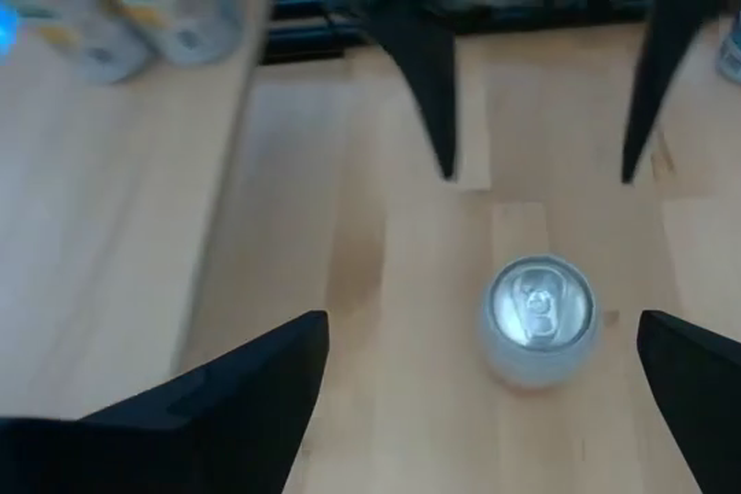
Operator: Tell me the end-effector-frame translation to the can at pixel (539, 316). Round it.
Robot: Shift 4 cm right, 5 cm down and 11 cm forward.
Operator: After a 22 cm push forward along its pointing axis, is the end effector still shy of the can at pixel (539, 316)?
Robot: Nope
